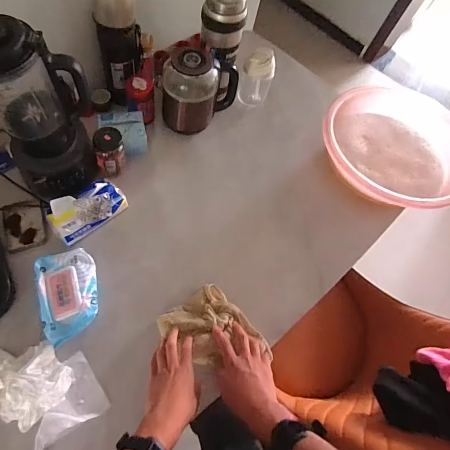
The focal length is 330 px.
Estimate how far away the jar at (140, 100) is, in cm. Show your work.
Endpoints: (144, 77), (144, 124)
Actual span ≈ 12.6 cm
Span in the image = 124 - 77 = 47 px
Depth = focal length · actual span / span in the image = 330 · 12.6 / 47 = 88.5 cm
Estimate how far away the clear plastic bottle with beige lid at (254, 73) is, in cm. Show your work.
Endpoints: (262, 47), (252, 106)
Actual span ≈ 17.1 cm
Span in the image = √((262 - 252)² + (106 - 47)²) = 60 px
Depth = focal length · actual span / span in the image = 330 · 17.1 / 60 = 94.1 cm
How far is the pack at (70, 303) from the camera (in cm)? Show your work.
Endpoints: (46, 256), (58, 346)
Actual span ≈ 18.4 cm
Span in the image = √((58 - 46)² + (346 - 256)²) = 91 px
Depth = focal length · actual span / span in the image = 330 · 18.4 / 91 = 66.7 cm
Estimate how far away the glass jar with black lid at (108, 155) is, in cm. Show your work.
Endpoints: (104, 126), (114, 176)
Actual span ≈ 12.2 cm
Span in the image = √((114 - 104)² + (176 - 126)²) = 51 px
Depth = focal length · actual span / span in the image = 330 · 12.2 / 51 = 78.9 cm
